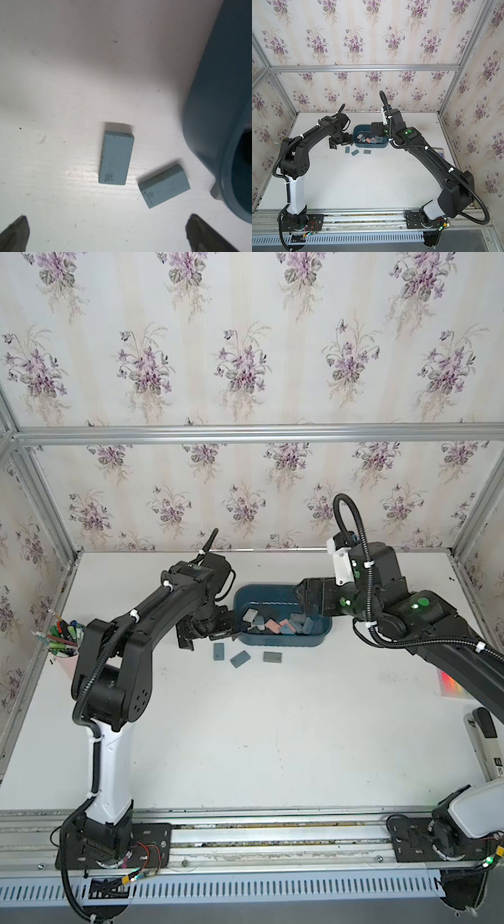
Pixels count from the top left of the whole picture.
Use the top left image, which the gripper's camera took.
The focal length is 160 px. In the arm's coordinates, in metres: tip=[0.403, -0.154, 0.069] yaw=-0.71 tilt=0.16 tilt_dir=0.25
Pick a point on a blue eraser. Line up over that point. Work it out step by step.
Blue eraser: pixel (115, 160)
Going straight down, the gripper lands at: (104, 173)
Error right in the image ≈ 0.010 m
Error up in the image ≈ 0.013 m
Image right, in the arm's axes = (cos(yaw), sin(yaw)) = (cos(-0.71), sin(-0.71)) = (0.758, -0.652)
Image up, in the arm's axes = (-sin(yaw), cos(yaw)) = (0.652, 0.758)
Move = error right × image right + error up × image up = 0.010 × (0.758, -0.652) + 0.013 × (0.652, 0.758) = (0.016, 0.003) m
New position = tip + move = (0.403, -0.154) + (0.016, 0.003) = (0.419, -0.151) m
Length of the move = √(0.016² + 0.003²) = 0.016 m
Lined up already (within 0.02 m)? 0.016 < 0.02, so yes
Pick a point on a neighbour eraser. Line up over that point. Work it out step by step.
Neighbour eraser: pixel (163, 185)
Going straight down, the gripper lands at: (104, 173)
Error right in the image ≈ 0.056 m
Error up in the image ≈ -0.016 m
Image right, in the arm's axes = (cos(yaw), sin(yaw)) = (cos(-0.71), sin(-0.71)) = (0.758, -0.652)
Image up, in the arm's axes = (-sin(yaw), cos(yaw)) = (0.652, 0.758)
Move = error right × image right + error up × image up = 0.056 × (0.758, -0.652) + (-0.016) × (0.652, 0.758) = (0.032, -0.049) m
New position = tip + move = (0.403, -0.154) + (0.032, -0.049) = (0.435, -0.203) m
Length of the move = √(0.032² + (-0.049)²) = 0.059 m
Lined up already (within 0.02 m)? 0.059 ≥ 0.02, so no
